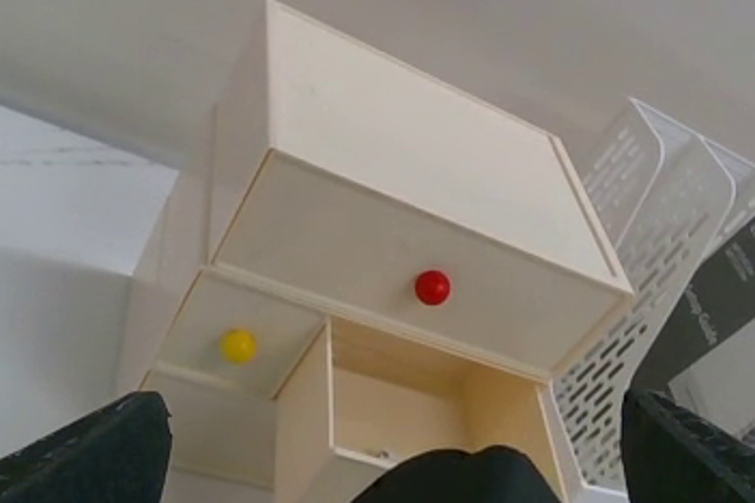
If the yellow knob seen at (235, 347) were shoved to the left across the picture, would it head toward the middle or the edge?
Answer: the edge
Of the red knob seen at (431, 284) or the yellow knob seen at (235, 347), which one would someone be wrong to call the one on the right in this photo?
Answer: the yellow knob
